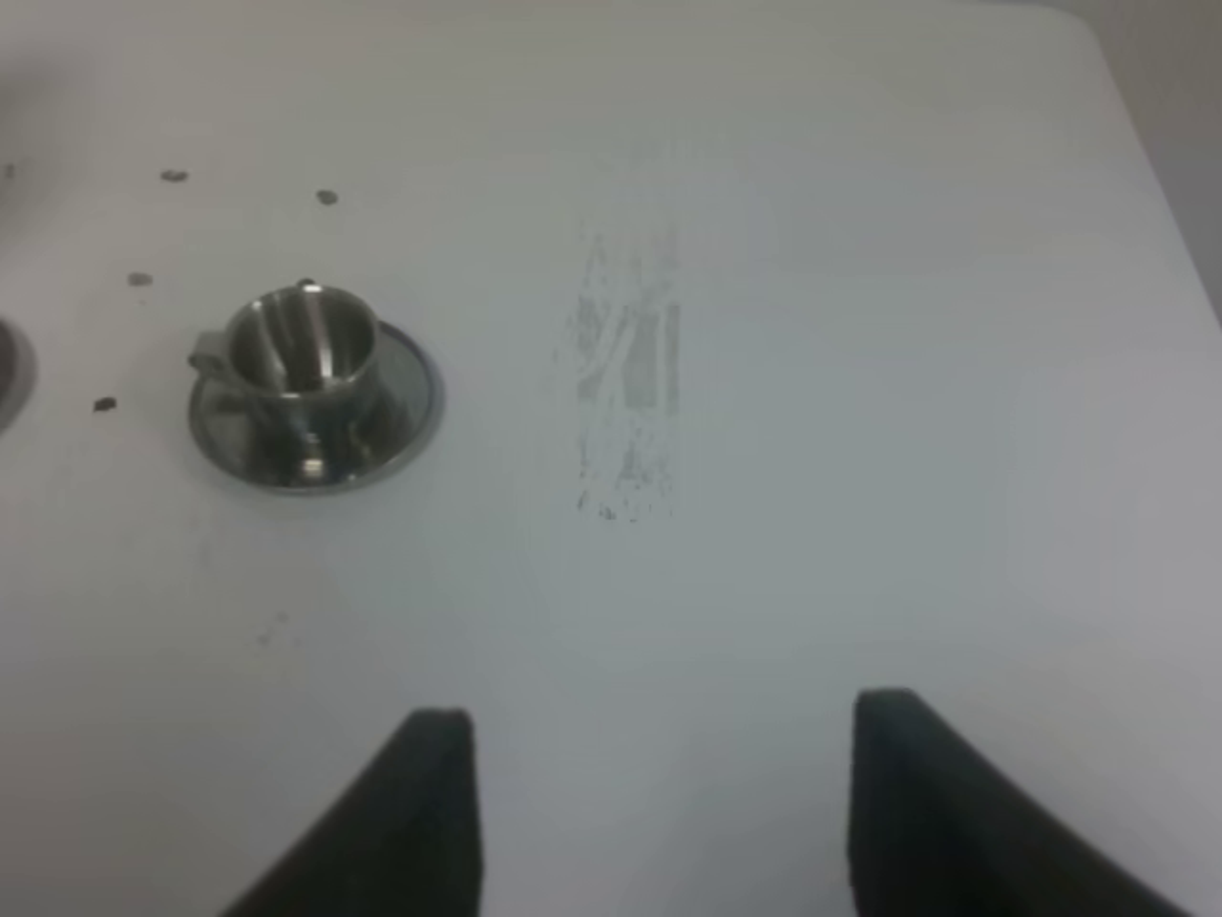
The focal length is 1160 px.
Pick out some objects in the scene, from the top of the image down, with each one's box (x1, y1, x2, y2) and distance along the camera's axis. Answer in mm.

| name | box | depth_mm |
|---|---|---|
| metal cup | [189, 281, 380, 464] | 466 |
| metal saucer | [189, 323, 441, 495] | 471 |

